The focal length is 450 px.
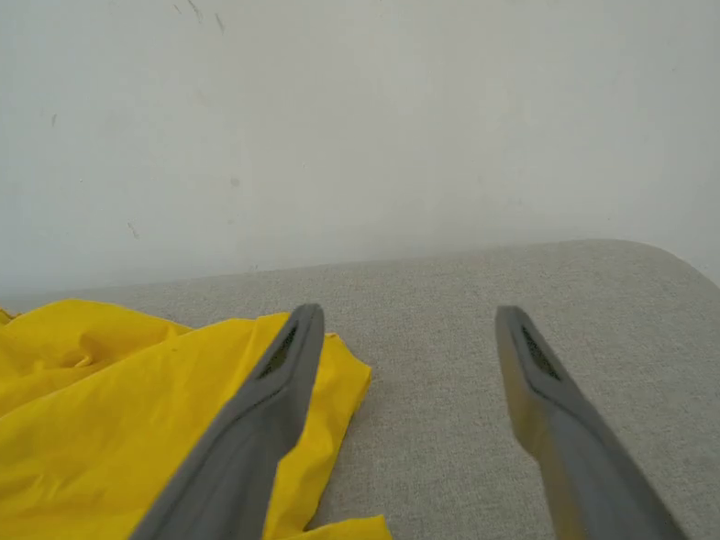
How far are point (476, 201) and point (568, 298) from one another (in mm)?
180

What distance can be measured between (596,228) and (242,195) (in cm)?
40.5

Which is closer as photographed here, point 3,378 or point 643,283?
point 3,378

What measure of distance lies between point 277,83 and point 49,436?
326 mm

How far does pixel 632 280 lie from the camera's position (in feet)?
1.198

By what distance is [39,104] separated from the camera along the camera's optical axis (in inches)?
17.58

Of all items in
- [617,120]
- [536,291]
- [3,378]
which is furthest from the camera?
[617,120]

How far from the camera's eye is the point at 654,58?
39.9cm

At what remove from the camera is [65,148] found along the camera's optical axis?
47.1 cm

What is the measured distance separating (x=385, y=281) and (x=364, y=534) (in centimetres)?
22.0

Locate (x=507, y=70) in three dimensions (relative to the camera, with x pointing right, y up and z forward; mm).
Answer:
(138, 189, 411)

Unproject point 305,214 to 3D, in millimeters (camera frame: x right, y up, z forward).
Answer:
(-60, 61, 507)

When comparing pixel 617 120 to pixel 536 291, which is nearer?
pixel 536 291

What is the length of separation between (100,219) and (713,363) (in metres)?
0.582

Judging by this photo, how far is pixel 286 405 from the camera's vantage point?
87 millimetres

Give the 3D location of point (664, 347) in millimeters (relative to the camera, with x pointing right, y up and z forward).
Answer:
(211, -54, 296)

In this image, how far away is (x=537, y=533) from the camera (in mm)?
207

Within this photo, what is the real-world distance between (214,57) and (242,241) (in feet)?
0.640

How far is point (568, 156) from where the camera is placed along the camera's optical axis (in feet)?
1.508

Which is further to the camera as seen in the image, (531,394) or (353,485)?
(353,485)

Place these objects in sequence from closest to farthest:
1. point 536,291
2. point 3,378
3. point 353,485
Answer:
point 353,485 → point 3,378 → point 536,291

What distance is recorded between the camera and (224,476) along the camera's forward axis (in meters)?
0.070

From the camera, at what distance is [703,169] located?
467 millimetres
